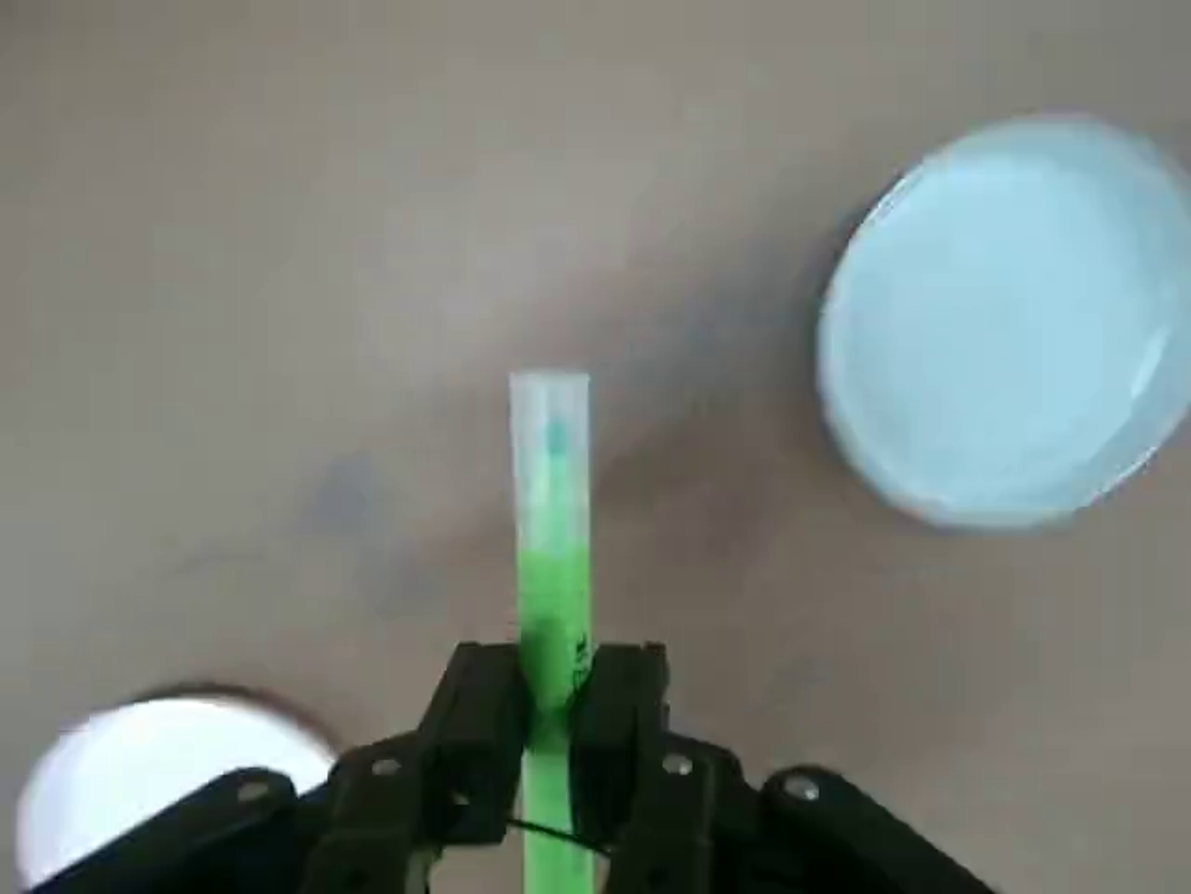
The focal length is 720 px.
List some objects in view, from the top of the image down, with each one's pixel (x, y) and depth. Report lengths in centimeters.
1. white round lid: [1005, 336], 34.6 cm
2. white round lid: [120, 768], 38.0 cm

